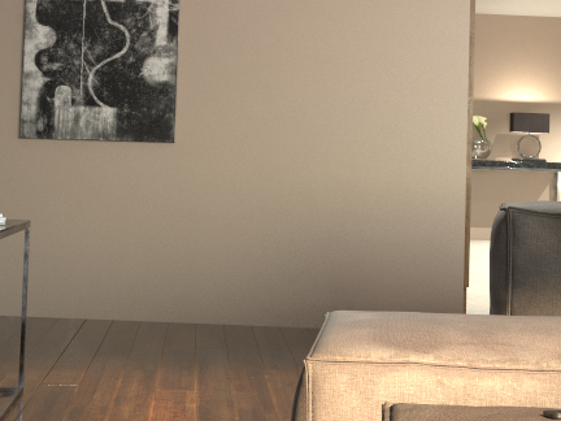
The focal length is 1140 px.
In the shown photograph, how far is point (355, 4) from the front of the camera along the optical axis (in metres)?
5.40

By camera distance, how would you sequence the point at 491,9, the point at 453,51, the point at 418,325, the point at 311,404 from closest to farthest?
1. the point at 311,404
2. the point at 418,325
3. the point at 453,51
4. the point at 491,9

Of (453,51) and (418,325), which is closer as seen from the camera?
(418,325)

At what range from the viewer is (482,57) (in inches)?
494

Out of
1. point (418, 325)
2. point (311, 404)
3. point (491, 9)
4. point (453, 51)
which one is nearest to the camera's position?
point (311, 404)

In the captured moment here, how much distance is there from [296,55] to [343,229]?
2.82ft

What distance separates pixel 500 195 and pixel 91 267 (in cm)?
784

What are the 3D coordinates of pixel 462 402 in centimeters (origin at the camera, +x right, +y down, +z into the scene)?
(37, 39, 235)

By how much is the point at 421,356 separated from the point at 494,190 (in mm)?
10472

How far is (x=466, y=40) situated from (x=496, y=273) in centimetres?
243

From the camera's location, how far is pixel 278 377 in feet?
13.8

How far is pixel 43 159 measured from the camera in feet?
18.3

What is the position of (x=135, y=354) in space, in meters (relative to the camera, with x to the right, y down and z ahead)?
(-0.57, 0.56, 4.63)

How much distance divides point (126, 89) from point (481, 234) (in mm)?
7791

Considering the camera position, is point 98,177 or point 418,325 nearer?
point 418,325

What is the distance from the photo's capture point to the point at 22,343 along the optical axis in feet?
12.6

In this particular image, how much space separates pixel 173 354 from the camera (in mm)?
4653

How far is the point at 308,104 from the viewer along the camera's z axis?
544 centimetres

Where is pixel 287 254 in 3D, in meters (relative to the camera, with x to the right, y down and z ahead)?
(0.03, 0.20, 5.47)

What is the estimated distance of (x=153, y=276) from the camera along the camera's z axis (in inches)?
218

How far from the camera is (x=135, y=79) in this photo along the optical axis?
18.0 ft

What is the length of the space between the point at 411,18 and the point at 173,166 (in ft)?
4.40
